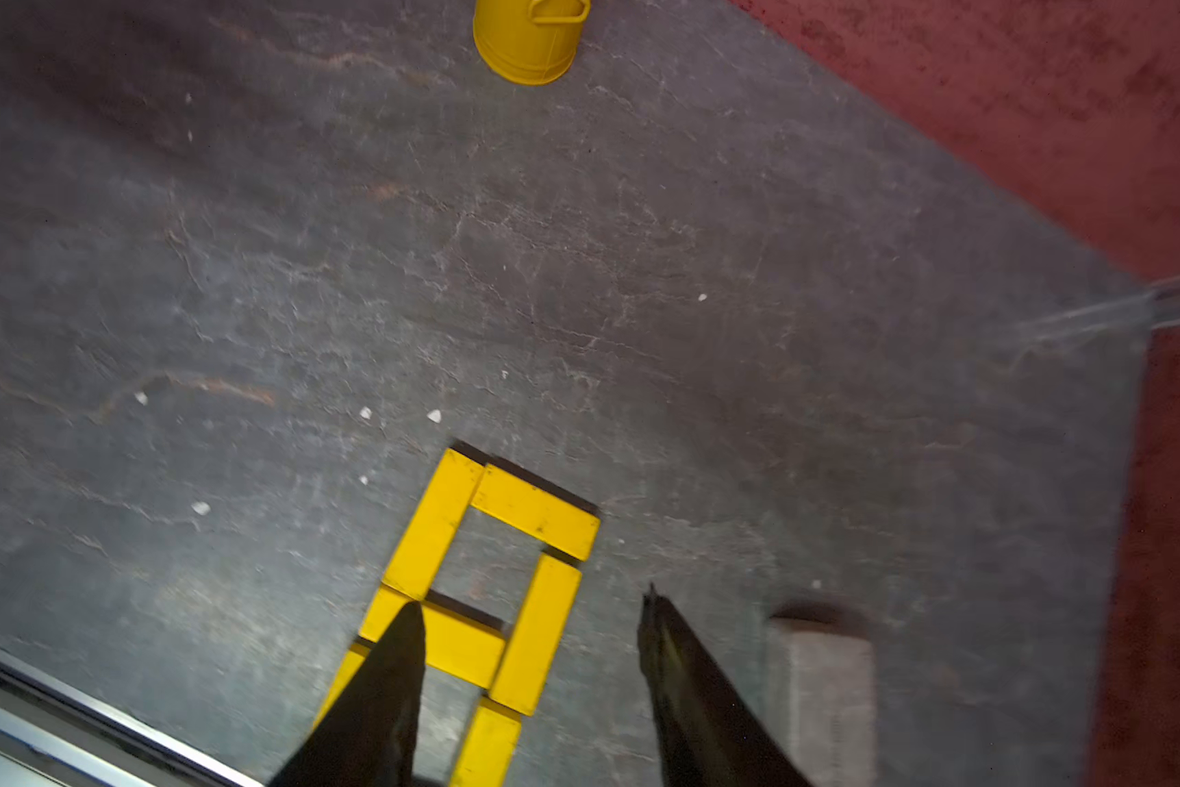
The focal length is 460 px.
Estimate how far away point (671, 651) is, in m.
0.079
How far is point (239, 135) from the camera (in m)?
0.353
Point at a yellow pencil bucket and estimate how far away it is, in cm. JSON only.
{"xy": [535, 1], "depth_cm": 32.7}
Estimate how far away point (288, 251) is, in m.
0.344
